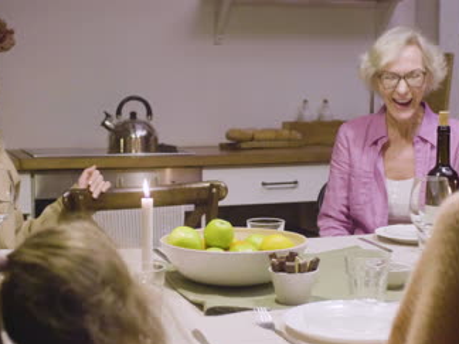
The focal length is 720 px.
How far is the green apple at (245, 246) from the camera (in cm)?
138.7
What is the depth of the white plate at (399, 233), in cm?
187.8
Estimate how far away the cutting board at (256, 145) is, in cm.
324.4
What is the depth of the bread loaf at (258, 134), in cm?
325.0
